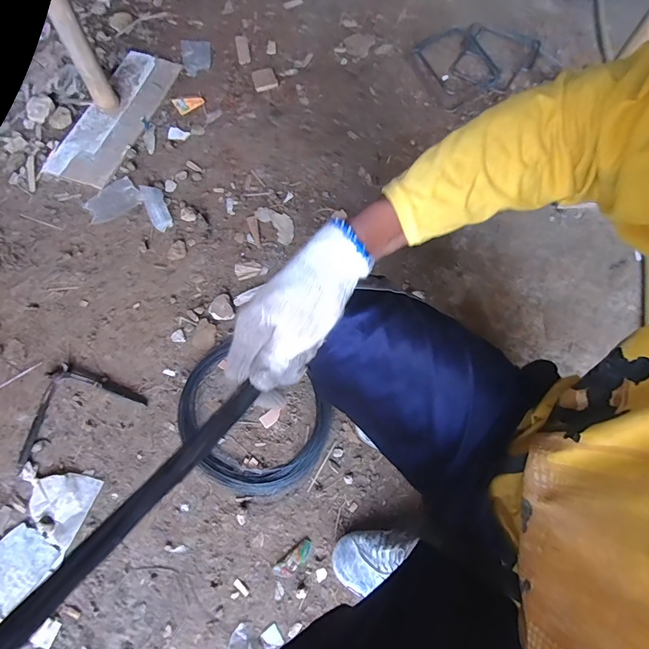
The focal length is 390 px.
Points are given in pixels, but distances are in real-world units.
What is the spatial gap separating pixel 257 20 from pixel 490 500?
1616mm

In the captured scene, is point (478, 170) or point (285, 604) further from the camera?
point (285, 604)

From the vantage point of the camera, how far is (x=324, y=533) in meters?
0.73

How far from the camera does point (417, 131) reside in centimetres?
113.1

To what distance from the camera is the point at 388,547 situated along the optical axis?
2.068ft

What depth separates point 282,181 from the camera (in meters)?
1.06

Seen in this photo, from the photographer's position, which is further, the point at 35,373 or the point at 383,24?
the point at 383,24

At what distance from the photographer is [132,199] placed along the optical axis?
40.78 inches

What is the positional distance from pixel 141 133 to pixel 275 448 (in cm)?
99.4

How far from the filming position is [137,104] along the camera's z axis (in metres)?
1.19

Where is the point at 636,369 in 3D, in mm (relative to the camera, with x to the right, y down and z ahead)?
(237, 34, 294)

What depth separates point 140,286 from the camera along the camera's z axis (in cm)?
94.5

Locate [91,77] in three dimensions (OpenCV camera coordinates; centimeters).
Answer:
(-64.5, -68.3, 106.6)

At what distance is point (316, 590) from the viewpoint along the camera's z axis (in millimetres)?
692

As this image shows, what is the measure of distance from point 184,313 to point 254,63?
3.005 feet

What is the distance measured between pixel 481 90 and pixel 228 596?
1.43 metres

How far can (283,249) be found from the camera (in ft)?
3.20

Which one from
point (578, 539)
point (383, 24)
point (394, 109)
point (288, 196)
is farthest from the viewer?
point (383, 24)

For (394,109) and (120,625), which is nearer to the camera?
(120,625)

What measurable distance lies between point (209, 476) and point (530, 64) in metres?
1.46

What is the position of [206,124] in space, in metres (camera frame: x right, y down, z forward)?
(-0.359, -0.606, 1.168)

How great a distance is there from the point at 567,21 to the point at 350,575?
70.06 inches

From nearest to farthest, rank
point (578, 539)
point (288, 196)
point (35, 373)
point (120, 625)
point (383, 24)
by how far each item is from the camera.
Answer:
point (578, 539), point (120, 625), point (35, 373), point (288, 196), point (383, 24)
